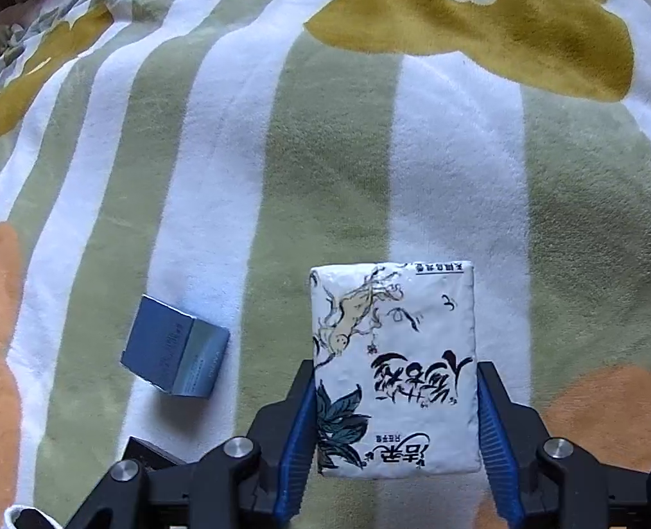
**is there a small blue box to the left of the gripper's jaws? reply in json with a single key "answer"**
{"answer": "yes"}

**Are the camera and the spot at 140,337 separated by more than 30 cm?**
No

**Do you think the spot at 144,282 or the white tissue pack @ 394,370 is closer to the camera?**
Of the spot at 144,282 and the white tissue pack @ 394,370, nearest the camera position is the white tissue pack @ 394,370.

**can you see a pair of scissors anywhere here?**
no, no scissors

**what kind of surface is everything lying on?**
a soft patterned blanket

